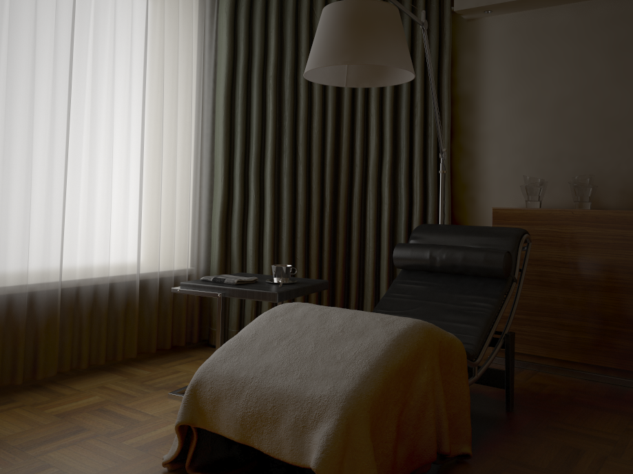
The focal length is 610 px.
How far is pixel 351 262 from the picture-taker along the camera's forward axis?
3939mm

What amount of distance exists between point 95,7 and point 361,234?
2080mm

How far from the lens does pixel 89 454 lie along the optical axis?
7.18 ft

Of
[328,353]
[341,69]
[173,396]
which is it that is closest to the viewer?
[328,353]

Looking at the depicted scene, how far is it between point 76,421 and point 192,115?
6.07ft

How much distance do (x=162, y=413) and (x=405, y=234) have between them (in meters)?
1.91

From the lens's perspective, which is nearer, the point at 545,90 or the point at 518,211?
the point at 518,211

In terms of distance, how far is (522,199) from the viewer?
3883 mm

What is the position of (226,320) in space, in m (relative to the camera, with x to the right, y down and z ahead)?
(-0.56, 0.51, 3.81)

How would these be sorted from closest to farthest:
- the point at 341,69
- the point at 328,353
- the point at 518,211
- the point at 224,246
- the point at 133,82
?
the point at 328,353, the point at 341,69, the point at 133,82, the point at 518,211, the point at 224,246

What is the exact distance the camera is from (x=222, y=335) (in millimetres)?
2690

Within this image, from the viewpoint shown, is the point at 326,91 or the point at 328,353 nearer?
the point at 328,353

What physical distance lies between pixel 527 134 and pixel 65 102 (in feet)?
8.97

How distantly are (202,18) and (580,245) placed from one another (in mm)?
2541

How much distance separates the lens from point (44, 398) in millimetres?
2755

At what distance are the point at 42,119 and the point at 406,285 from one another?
1.92 metres

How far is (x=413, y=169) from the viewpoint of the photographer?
12.8 feet

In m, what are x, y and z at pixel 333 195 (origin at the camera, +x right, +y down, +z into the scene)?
(0.11, -0.27, 3.92)

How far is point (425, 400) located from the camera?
2007mm

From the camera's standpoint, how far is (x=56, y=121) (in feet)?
9.40

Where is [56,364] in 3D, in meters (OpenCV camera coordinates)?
(-1.25, 0.61, 2.97)

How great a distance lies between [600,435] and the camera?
2521mm

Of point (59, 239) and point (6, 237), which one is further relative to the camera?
point (59, 239)
